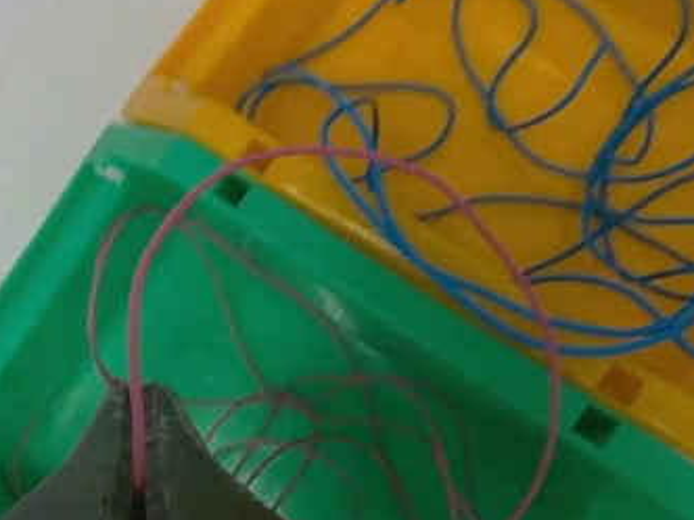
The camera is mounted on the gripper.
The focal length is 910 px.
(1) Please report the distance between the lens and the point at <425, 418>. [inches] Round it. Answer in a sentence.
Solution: Seen from the camera, the point at <425, 418> lies at a depth of 11 in.
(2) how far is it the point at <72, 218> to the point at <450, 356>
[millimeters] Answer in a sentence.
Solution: As the crow flies, the point at <72, 218> to the point at <450, 356> is 113 mm.
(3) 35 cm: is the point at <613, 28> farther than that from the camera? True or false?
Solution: false
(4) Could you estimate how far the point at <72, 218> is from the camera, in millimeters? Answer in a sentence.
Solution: The distance between the lens and the point at <72, 218> is 244 mm.
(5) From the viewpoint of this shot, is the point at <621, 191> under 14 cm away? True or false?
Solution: false
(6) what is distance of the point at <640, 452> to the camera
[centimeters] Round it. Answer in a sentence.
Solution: In this image, the depth of the point at <640, 452> is roughly 19 cm.
